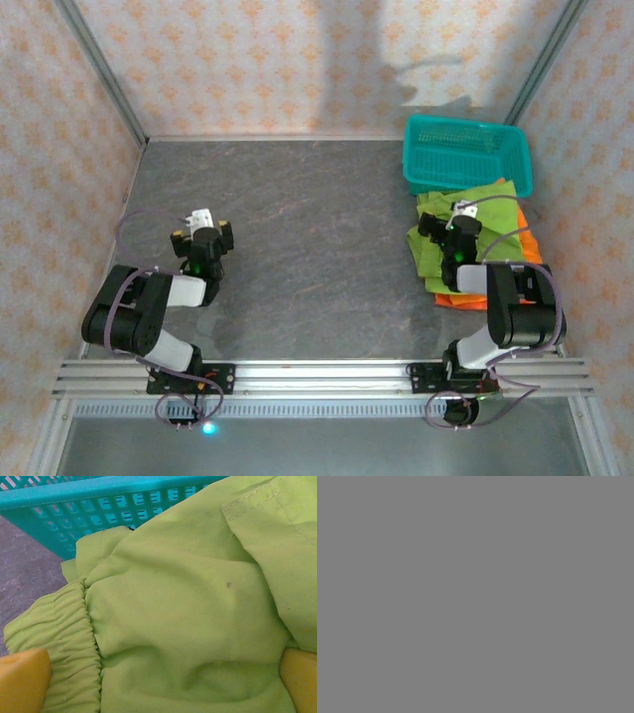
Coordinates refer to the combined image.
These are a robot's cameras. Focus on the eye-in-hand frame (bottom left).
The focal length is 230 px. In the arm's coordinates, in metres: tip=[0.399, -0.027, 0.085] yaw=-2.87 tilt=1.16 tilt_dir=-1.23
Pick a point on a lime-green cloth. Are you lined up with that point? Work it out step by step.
Lime-green cloth: pixel (179, 612)
Going straight down, the gripper lands at: (165, 660)
Gap right in the picture ≈ 0.008 m
Gap up in the picture ≈ 0.010 m
Picture right, in the arm's axes = (cos(yaw), sin(yaw)) = (cos(-2.87), sin(-2.87)) = (-0.963, -0.268)
Picture up, in the arm's axes = (-sin(yaw), cos(yaw)) = (0.268, -0.963)
Move = gap right × picture right + gap up × picture up = 0.008 × (-0.963, -0.268) + 0.010 × (0.268, -0.963) = (-0.005, -0.012) m
New position = tip + move = (0.399, -0.027) + (-0.005, -0.012) = (0.394, -0.039) m
Distance to move = √((-0.005)² + (-0.012)²) = 0.013 m
Lined up (within 0.02 m)? 0.013 < 0.02, so yes
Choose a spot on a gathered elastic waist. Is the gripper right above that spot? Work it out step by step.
Gathered elastic waist: pixel (57, 632)
Going straight down, the gripper lands at: (165, 660)
Gap right in the picture ≈ -0.044 m
Gap up in the picture ≈ 0.009 m
Picture right, in the arm's axes = (cos(yaw), sin(yaw)) = (cos(-2.87), sin(-2.87)) = (-0.963, -0.268)
Picture up, in the arm's axes = (-sin(yaw), cos(yaw)) = (0.268, -0.963)
Move = gap right × picture right + gap up × picture up = -0.044 × (-0.963, -0.268) + 0.009 × (0.268, -0.963) = (0.045, 0.003) m
New position = tip + move = (0.399, -0.027) + (0.045, 0.003) = (0.444, -0.024) m
Distance to move = √(0.045² + 0.003²) = 0.045 m
Lined up (within 0.02 m)? 0.045 ≥ 0.02, so no
